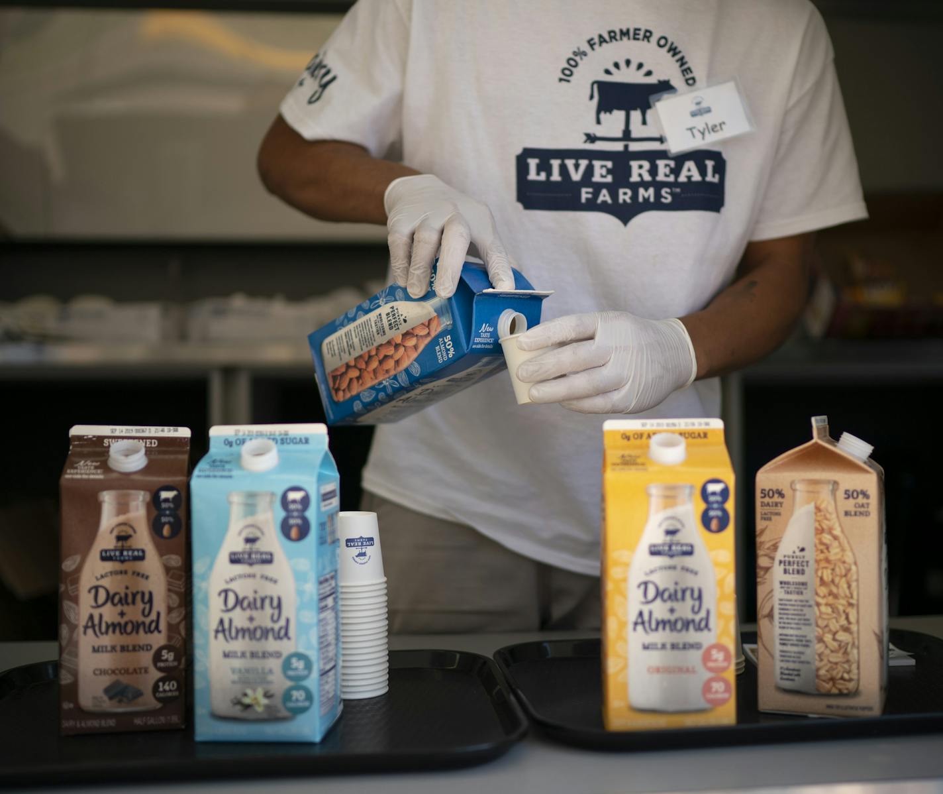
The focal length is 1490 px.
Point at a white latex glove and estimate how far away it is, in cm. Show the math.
Pixel: (608, 360)
Opposite edges: (518, 368), (695, 359)
Size in the image = sqrt((695 - 518)^2 + (368 - 359)^2) = 177 px
Physical size: about 16.9 cm
Distance from the camera = focal length * physical size / size in the image = 1490 * 16.9 / 177 = 142.3 cm
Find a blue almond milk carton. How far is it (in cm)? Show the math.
Pixel: (264, 585)
Opposite edges: (264, 741), (267, 427)
Size in the image = sqrt((267 - 264)^2 + (741 - 427)^2) = 314 px
Physical size: about 23.5 cm
Distance from the camera = focal length * physical size / size in the image = 1490 * 23.5 / 314 = 111.5 cm
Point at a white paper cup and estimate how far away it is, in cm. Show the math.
Pixel: (359, 549)
Opposite edges: (355, 510), (363, 584)
Size in the image = sqrt((363 - 355)^2 + (584 - 510)^2) = 74 px
Physical size: about 6.1 cm
Distance from the camera = focal length * physical size / size in the image = 1490 * 6.1 / 74 = 122.8 cm
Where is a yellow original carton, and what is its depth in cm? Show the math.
Pixel: (667, 575)
Opposite edges: (665, 419), (667, 725)
Size in the image = sqrt((667 - 665)^2 + (725 - 419)^2) = 306 px
Physical size: about 23.0 cm
Distance from the camera = focal length * physical size / size in the image = 1490 * 23.0 / 306 = 112.0 cm
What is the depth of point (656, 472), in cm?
111.6
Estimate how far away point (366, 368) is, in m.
1.432
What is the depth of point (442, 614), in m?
1.735
